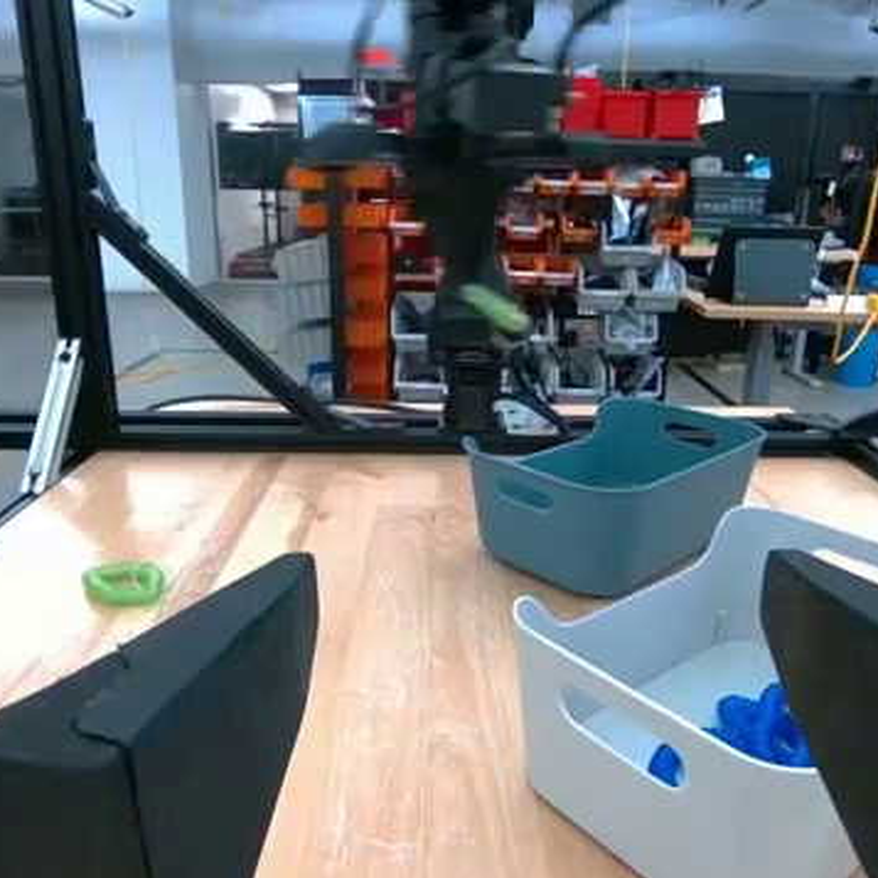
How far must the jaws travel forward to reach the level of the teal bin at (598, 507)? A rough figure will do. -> 33 cm
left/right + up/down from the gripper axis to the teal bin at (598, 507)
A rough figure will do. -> Right 7 cm, down 14 cm
